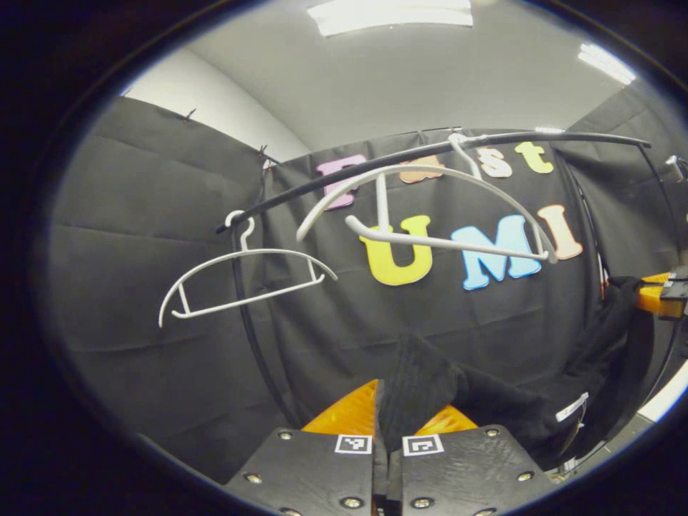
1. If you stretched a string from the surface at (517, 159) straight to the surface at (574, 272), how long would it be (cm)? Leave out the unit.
60.7
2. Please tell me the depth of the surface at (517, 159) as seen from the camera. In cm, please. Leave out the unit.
69.8
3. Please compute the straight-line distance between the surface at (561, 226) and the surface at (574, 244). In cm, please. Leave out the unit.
10.8
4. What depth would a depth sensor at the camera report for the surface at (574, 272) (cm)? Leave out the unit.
55.1
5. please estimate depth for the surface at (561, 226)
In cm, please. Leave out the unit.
60.0
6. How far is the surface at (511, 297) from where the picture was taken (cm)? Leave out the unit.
65.5
